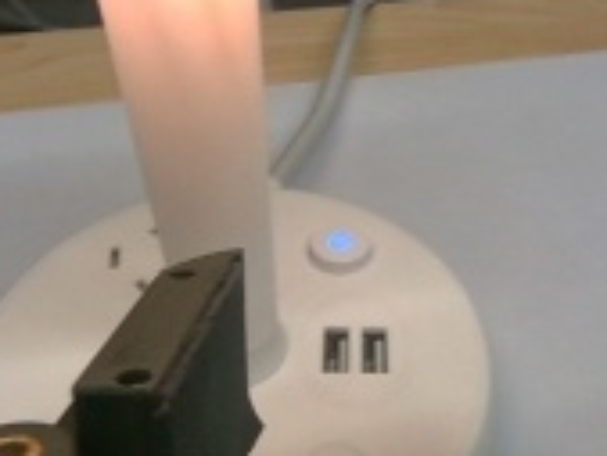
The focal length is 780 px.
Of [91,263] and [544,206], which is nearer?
[91,263]

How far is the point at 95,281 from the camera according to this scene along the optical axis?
19.1cm

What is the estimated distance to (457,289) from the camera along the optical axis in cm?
18.9

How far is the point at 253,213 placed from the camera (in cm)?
14.2

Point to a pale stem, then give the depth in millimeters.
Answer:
(167, 52), 117 millimeters

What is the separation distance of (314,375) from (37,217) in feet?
0.418

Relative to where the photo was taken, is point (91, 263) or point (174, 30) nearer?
point (174, 30)

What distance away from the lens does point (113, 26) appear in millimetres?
118

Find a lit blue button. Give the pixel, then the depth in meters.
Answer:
[335,242], 0.198 meters

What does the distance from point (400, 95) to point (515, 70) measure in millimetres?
52

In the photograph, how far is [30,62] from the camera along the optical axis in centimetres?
36.9

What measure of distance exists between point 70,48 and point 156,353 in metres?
0.327

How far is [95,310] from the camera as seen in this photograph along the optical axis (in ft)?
0.605

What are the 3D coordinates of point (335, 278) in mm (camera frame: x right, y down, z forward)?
(8, 13, 192)

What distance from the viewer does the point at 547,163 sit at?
273mm

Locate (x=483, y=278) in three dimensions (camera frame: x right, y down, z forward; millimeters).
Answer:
(55, 15, 232)

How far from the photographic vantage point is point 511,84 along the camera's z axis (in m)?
0.311

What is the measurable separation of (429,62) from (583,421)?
0.211 metres
